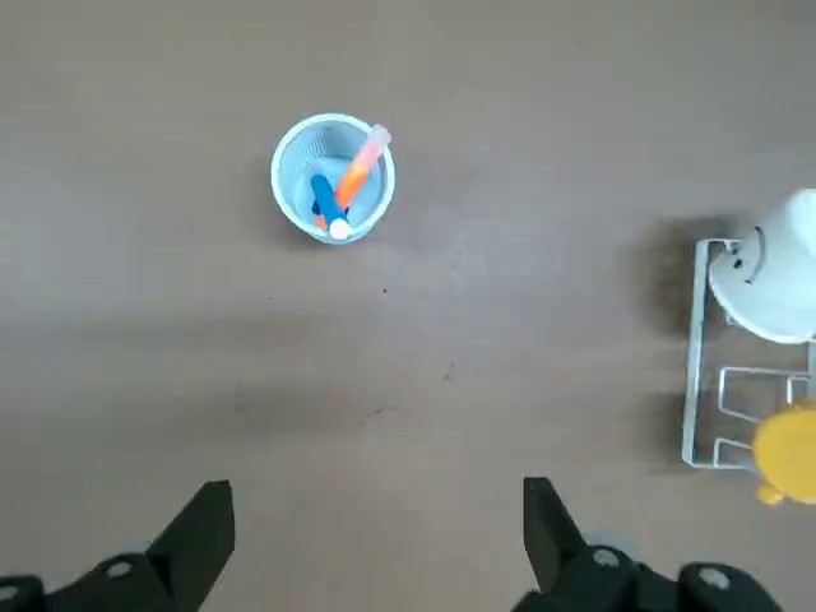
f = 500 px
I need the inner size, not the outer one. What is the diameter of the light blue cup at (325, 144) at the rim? 8cm.
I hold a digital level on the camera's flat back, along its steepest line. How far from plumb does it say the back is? 85°.
